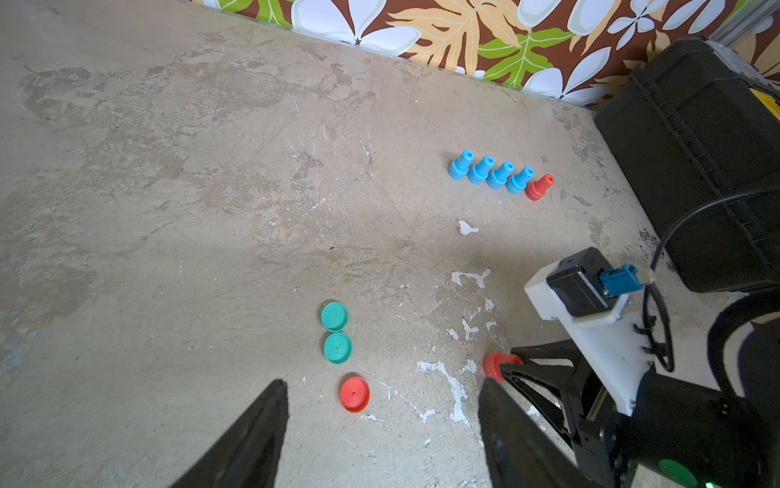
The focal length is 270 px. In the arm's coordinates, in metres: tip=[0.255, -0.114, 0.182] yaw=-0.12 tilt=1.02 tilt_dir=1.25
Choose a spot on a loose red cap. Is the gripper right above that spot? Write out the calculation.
Loose red cap: pixel (354, 393)
Spot straight below the gripper: (325, 402)
Gap right in the picture: about 0.024 m
Gap up in the picture: about 0.006 m
Picture right, in the arm's axes = (cos(yaw), sin(yaw)) = (cos(-0.12), sin(-0.12)) = (0.993, -0.120)
Picture up, in the arm's axes = (-sin(yaw), cos(yaw)) = (0.120, 0.993)
Move = gap right * picture right + gap up * picture up = 0.024 * (0.993, -0.120) + 0.006 * (0.120, 0.993) = (0.025, 0.003) m
New position = tip + move = (0.255, -0.114) + (0.025, 0.003) = (0.280, -0.111) m
Length of the move = sqrt(0.025^2 + 0.003^2) = 0.025 m
Lined up (within 0.02 m)? 0.025 >= 0.02, so no
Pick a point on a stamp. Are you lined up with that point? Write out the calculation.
Stamp: pixel (495, 367)
Spot straight below the gripper: (325, 402)
Gap right in the picture: about 0.166 m
Gap up in the picture: about 0.029 m
Picture right, in the arm's axes = (cos(yaw), sin(yaw)) = (cos(-0.12), sin(-0.12)) = (0.993, -0.120)
Picture up, in the arm's axes = (-sin(yaw), cos(yaw)) = (0.120, 0.993)
Move = gap right * picture right + gap up * picture up = 0.166 * (0.993, -0.120) + 0.029 * (0.120, 0.993) = (0.168, 0.009) m
New position = tip + move = (0.255, -0.114) + (0.168, 0.009) = (0.423, -0.105) m
Length of the move = sqrt(0.168^2 + 0.009^2) = 0.168 m
Lined up (within 0.02 m)? 0.168 >= 0.02, so no
